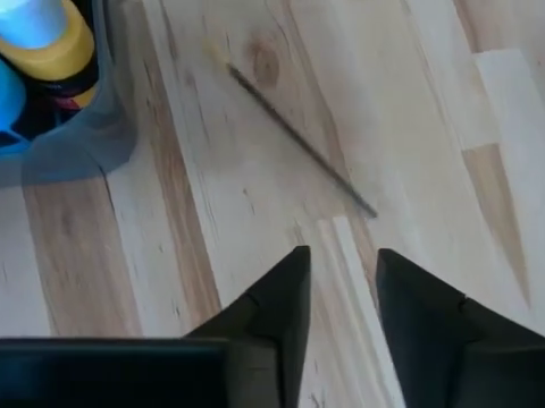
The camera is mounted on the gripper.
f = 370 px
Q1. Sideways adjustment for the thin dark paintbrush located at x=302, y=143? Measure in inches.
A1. Left by 0.7 in.

